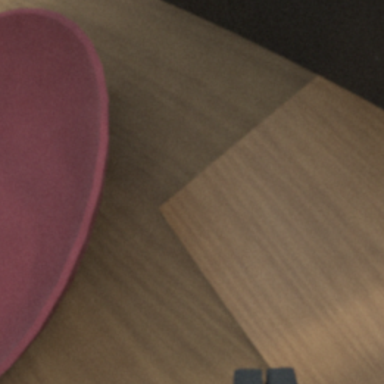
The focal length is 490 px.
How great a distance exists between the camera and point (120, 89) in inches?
8.32

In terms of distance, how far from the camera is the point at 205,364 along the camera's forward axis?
0.497 feet

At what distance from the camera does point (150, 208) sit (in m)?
0.182

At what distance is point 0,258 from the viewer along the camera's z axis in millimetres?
199

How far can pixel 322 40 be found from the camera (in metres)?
0.144

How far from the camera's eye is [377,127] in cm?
15.4

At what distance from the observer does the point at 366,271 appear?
0.456 ft
